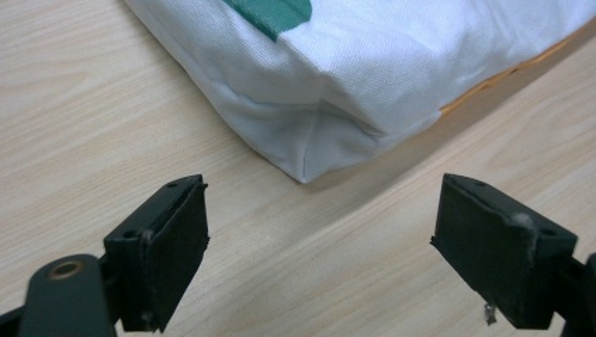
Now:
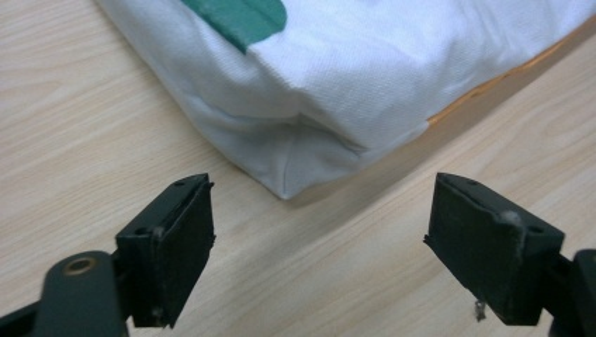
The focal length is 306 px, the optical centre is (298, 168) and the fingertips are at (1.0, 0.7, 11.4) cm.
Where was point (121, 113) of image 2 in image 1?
[146, 102]
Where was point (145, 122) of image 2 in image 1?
[169, 111]
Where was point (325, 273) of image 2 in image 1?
[341, 253]
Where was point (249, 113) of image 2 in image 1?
[274, 99]
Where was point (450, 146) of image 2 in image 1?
[461, 137]
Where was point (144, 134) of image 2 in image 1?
[168, 122]
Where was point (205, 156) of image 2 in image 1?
[227, 143]
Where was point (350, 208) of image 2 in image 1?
[366, 193]
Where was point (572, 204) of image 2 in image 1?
[579, 192]
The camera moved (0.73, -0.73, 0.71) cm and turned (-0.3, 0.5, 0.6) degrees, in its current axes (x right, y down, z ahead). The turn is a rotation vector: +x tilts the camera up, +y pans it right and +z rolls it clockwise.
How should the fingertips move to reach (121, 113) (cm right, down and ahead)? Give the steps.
In image 1: (146, 102)
Lens distortion: small
Without the rotation = (146, 102) rotated by (0.3, -0.5, -0.6) degrees = (142, 102)
Parallax in x = 142 - 121 = 21 px
Pixels from centre = 142 - 298 = -156 px
Depth = (focal length × move right - pixels from centre × move ahead) / parallax = (306 × 0.73 - (-156) × 0.71) / 21 = (223.38 - (-110.76)) / 21 = 334.14 / 21 = 15.9 cm
Right of the camera = (x - centre x) × depth / focal length = (121 - 298) × 15.9 / 306 = -9.2 cm
Down from the camera = (y - centre y) × depth / focal length = (113 - 168) × 15.9 / 306 = -2.9 cm
Offset = (right, down, depth) - fingertips = (-9.2, -2.9, 15.9) - (1.0, 0.7, 11.4) = (-10.2, -3.6, 4.5) cm
Would the fingertips close on that exact spot? no
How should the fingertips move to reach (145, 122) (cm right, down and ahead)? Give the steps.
In image 1: (169, 111)
Lens distortion: small
Without the rotation = (169, 111) rotated by (0.3, -0.5, -0.6) degrees = (165, 110)
Parallax in x = 165 - 145 = 20 px
Pixels from centre = 165 - 298 = -133 px
Depth = (focal length × move right - pixels from centre × move ahead) / parallax = (306 × 0.73 - (-133) × 0.71) / 20 = (223.38 - (-94.43)) / 20 = 317.81 / 20 = 15.9 cm
Right of the camera = (x - centre x) × depth / focal length = (145 - 298) × 15.9 / 306 = -8.0 cm
Down from the camera = (y - centre y) × depth / focal length = (122 - 168) × 15.9 / 306 = -2.4 cm
Offset = (right, down, depth) - fingertips = (-8.0, -2.4, 15.9) - (1.0, 0.7, 11.4) = (-9.0, -3.1, 4.5) cm
Would the fingertips close on that exact spot? no
